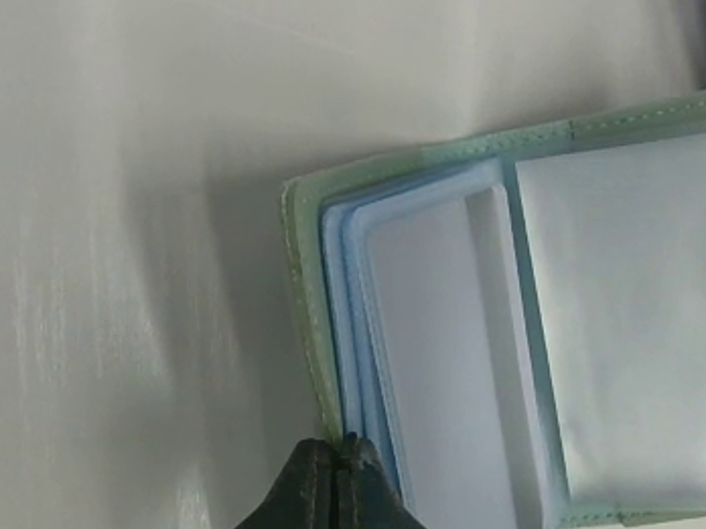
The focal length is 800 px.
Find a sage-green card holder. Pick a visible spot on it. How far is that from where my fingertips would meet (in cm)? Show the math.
Where the fingertips would meet: at (338, 460), depth ~ 14.9 cm
Sage-green card holder: at (587, 321), depth ~ 17.9 cm
Ahead = object depth - fingertip depth = 17.9 - 14.9 = 3.0 cm
Right of the fingertips ~ 5.7 cm
Down from the fingertips ~ -2.7 cm
Total distance = sqrt(ahead**2 + right**2 + down**2) = sqrt(3.0**2 + 5.7**2 + (-2.7)**2) = 7.0 cm
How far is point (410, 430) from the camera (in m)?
0.15
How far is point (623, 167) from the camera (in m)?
0.17
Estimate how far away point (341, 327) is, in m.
0.14
